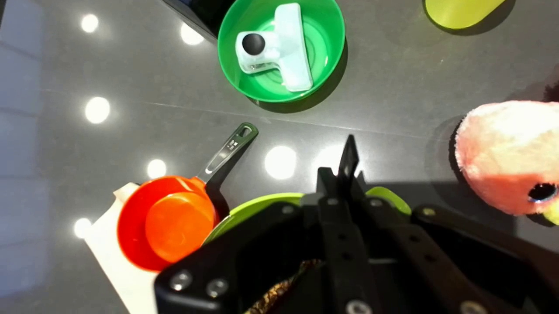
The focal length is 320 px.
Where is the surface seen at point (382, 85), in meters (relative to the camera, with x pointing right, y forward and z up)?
(0.102, 0.318, 0.071)

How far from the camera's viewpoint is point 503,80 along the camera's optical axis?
0.959 feet

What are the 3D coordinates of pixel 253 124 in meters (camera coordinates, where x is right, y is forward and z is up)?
(-0.029, 0.346, 0.035)

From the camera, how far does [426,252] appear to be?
3.60 inches

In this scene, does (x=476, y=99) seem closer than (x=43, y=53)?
Yes

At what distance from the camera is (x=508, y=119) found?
234mm

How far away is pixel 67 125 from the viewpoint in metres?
0.414

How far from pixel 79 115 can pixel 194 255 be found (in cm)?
39.9

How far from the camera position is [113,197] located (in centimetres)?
38.5

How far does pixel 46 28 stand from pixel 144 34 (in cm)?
16.0

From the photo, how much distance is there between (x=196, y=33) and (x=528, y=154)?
1.120 ft

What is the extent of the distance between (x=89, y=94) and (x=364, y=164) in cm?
35.0

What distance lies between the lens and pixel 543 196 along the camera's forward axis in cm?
23.0

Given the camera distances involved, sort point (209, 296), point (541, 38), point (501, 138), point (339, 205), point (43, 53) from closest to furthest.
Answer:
point (209, 296), point (339, 205), point (501, 138), point (541, 38), point (43, 53)

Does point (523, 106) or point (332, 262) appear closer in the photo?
point (332, 262)

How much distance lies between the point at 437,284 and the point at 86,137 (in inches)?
17.11

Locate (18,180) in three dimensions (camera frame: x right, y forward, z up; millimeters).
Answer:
(-348, 427, -31)

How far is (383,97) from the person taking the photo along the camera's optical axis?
1.040 ft

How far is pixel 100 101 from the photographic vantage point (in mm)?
403

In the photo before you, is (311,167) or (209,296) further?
(311,167)

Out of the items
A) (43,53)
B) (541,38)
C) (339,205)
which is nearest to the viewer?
(339,205)

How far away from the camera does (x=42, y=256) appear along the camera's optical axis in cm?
40.5

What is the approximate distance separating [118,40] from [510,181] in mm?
440
